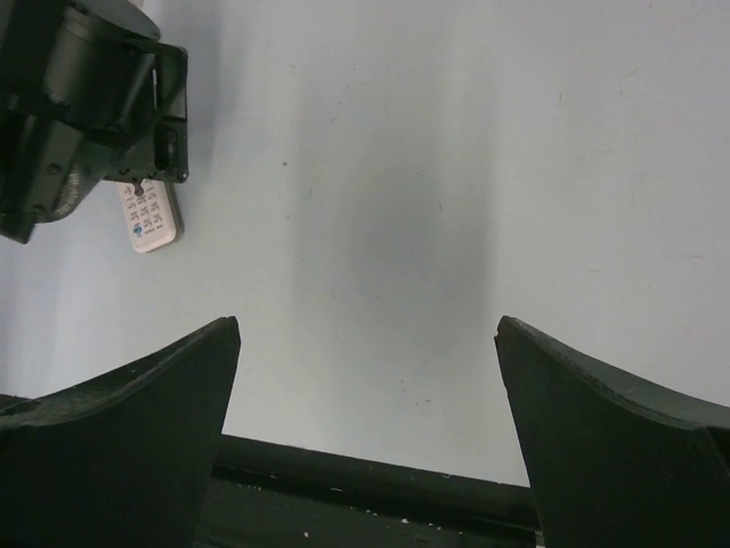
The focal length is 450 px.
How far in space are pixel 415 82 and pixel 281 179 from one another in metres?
0.14

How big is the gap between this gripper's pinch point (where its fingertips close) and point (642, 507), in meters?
0.09

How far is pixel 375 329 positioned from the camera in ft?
1.21

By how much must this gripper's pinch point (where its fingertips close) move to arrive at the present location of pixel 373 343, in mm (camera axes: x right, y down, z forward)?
(4, 38, 219)

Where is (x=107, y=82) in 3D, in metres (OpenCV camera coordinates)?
(-0.132, -0.098, 0.222)

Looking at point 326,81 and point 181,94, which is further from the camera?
point 326,81

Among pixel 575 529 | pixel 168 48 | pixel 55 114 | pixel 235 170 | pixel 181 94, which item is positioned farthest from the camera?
pixel 235 170

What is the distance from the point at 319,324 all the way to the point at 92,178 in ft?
0.66

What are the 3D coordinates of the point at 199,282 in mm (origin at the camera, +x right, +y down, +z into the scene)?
(-162, 5, 421)

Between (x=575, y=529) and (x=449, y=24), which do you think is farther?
(x=449, y=24)

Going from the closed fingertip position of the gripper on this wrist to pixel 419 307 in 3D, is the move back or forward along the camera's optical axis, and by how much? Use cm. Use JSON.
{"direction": "forward", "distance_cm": 20.8}

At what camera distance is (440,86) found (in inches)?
13.90

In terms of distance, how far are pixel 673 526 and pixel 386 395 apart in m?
0.31

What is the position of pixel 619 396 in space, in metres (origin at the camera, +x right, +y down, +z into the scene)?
(0.046, 0.022, 0.082)

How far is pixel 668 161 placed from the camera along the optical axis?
0.30 m

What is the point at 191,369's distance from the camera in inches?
4.38

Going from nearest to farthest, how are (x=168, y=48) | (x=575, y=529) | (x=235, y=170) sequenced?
1. (x=575, y=529)
2. (x=168, y=48)
3. (x=235, y=170)

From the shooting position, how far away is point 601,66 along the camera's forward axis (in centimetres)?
31.8

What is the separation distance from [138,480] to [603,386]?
3.68 inches

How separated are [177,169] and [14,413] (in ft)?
1.01

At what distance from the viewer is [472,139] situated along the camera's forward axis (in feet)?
1.13

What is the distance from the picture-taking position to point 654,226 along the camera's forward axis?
307 mm

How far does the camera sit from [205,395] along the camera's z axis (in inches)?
4.75

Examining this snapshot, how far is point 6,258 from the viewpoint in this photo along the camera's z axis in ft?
1.63

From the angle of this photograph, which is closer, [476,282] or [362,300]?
[476,282]

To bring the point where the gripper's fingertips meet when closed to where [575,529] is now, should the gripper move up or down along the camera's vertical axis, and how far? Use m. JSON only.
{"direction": "down", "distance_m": 0.037}

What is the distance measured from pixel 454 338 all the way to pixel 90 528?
0.973 feet
